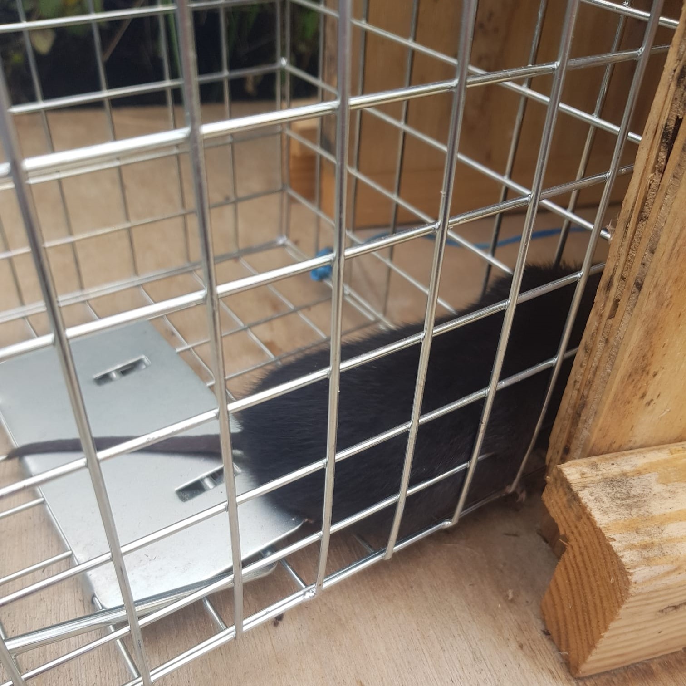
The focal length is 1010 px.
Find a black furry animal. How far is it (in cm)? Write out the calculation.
Pixel: (389, 405)
Edge pixels: (14, 455), (578, 344)
Size in pixels = √((578 − 14)² + (455 − 344)²) = 575 px
Physical size ≈ 25.0 cm
Depth = focal length × physical size / size in pixels = 1010 × 25.0 / 575 = 43.9 cm
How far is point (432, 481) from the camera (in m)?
0.422
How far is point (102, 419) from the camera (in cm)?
49.4
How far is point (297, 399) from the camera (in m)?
0.443
